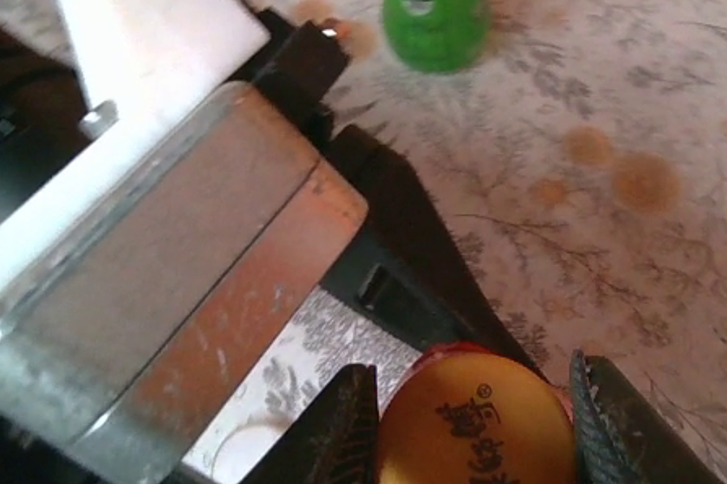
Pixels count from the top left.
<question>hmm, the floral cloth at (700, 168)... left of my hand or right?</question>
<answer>Should be right.</answer>
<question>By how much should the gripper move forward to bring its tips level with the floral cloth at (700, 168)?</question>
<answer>Around 25.8 cm forward.</answer>
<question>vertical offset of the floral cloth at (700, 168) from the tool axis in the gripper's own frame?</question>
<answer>Shift 8.6 cm down.</answer>
